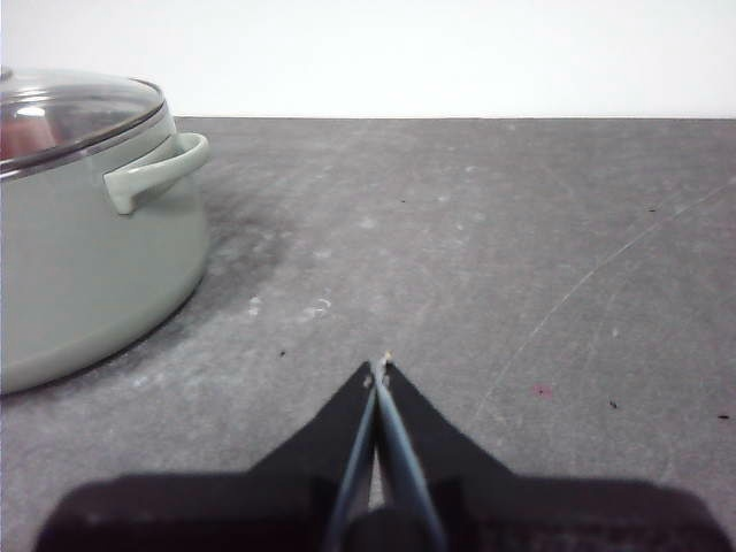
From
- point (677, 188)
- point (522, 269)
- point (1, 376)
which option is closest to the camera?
point (1, 376)

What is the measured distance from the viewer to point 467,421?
0.273 meters

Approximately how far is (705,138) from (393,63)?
15.80 inches

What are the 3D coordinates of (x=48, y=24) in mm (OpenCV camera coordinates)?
(-514, -392, 810)

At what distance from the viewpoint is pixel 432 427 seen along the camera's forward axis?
0.093m

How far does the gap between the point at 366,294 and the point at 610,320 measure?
0.539 ft

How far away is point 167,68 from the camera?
809mm

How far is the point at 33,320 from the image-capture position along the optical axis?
276 millimetres

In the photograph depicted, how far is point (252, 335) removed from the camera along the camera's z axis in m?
0.348

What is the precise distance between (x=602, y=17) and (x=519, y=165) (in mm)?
237

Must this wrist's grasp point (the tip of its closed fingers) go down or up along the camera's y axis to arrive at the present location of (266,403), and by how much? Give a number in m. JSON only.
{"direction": "down", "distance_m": 0.047}

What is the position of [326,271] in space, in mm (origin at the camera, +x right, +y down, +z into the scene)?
(-41, -2, 410)

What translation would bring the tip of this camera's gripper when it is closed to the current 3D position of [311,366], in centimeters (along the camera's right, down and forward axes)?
(-4.1, 3.1, 18.5)

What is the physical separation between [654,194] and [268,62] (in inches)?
21.99

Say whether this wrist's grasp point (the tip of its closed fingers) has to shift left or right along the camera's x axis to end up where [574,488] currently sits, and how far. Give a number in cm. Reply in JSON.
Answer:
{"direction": "right", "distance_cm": 2.1}

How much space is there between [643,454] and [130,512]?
0.257 meters

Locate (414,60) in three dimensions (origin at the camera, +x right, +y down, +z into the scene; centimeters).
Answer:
(5.1, -29.6, 71.8)

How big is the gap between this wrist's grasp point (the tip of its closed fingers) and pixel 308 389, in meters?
0.178

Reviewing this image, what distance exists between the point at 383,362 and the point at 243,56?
62.5 centimetres

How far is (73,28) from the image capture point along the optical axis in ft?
2.641

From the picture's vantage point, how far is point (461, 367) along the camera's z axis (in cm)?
30.8

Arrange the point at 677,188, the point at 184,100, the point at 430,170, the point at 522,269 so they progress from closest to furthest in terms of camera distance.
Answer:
the point at 522,269 < the point at 677,188 < the point at 430,170 < the point at 184,100

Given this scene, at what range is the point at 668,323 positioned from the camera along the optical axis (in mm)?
328

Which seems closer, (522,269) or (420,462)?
(420,462)

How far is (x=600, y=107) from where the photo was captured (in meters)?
0.694

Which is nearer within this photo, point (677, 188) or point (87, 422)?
point (87, 422)

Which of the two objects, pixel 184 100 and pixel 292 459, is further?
pixel 184 100
